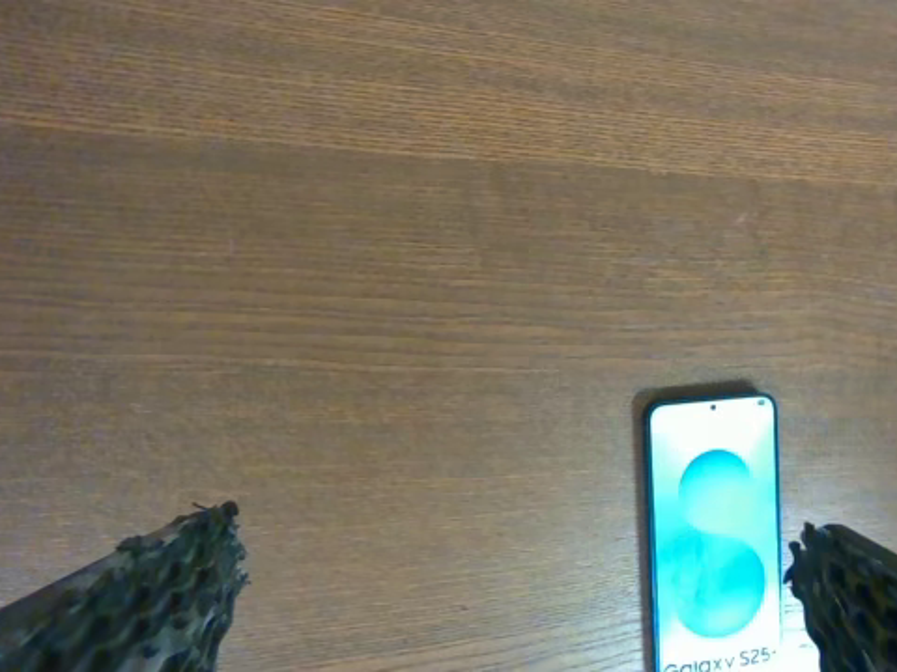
(1) What is the remaining forward travel for the fingers to reach the phone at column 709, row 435, in cm? Number only.
Solution: 19.5
(2) How far do the fingertips need to slide left or right to match up with the phone, in cm?
Solution: 9.5 to the right
